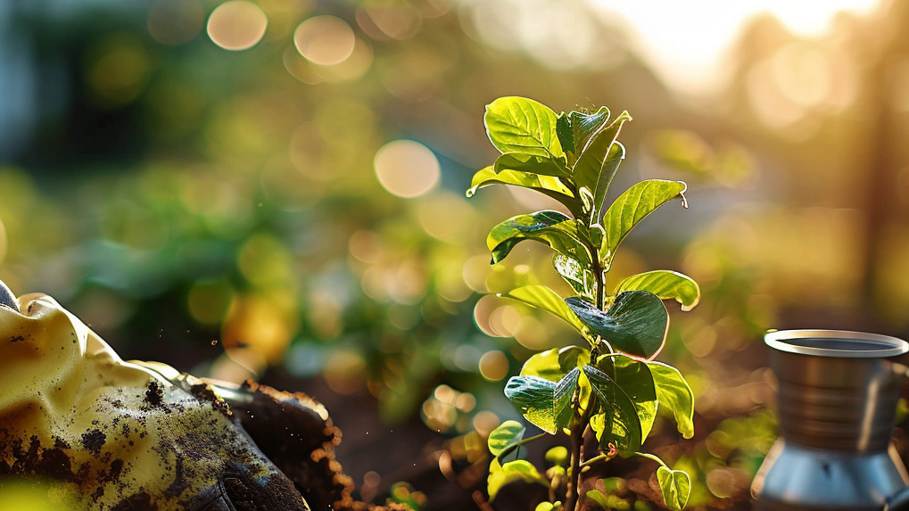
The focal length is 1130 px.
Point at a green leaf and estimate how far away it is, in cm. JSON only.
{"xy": [524, 183], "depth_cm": 53.0}
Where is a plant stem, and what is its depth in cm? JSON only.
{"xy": [574, 479], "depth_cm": 56.2}
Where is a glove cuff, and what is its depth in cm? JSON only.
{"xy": [13, 372], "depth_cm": 55.8}
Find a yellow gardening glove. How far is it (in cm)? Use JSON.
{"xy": [119, 463], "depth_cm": 55.4}
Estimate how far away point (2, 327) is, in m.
0.55
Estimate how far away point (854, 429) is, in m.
0.63
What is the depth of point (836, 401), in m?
0.62
